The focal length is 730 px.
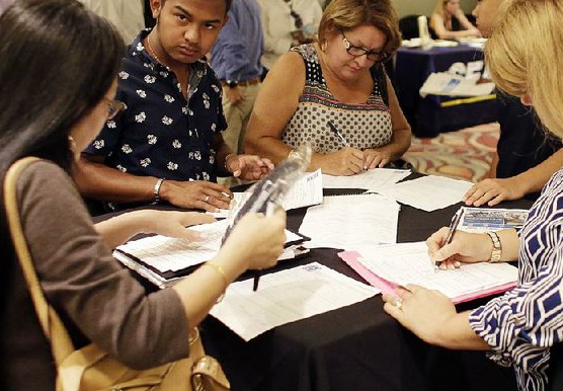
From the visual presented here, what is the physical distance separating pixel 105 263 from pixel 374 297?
63 centimetres

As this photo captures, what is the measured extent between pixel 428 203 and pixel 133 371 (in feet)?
3.95

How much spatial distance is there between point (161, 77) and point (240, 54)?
102 inches

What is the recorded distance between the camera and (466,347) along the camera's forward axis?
4.03 feet

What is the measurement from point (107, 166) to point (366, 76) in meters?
1.05

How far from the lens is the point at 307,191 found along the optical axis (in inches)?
81.5

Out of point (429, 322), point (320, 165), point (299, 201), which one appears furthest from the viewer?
point (320, 165)

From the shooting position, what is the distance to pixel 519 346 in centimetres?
114

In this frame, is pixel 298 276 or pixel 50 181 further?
pixel 298 276

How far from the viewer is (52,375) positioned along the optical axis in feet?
3.38

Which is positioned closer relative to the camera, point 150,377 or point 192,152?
point 150,377

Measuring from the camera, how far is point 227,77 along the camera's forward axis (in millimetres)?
4604

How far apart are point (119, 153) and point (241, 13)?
282 centimetres

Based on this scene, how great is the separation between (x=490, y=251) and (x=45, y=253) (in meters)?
0.99

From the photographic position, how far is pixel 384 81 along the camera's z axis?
2.68m

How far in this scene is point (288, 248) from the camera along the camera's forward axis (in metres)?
1.61

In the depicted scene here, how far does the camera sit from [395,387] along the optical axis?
134 cm

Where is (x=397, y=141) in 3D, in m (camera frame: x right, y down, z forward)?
(0.43, -0.20, 2.65)

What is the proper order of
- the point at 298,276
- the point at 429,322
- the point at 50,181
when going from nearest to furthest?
the point at 50,181
the point at 429,322
the point at 298,276

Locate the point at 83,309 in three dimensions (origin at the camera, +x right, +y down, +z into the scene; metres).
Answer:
(-0.25, 0.15, 0.94)

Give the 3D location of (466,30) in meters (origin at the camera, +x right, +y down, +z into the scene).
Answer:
(2.07, -1.84, 8.05)

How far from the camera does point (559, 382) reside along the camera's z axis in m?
1.10

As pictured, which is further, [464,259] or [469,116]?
[469,116]
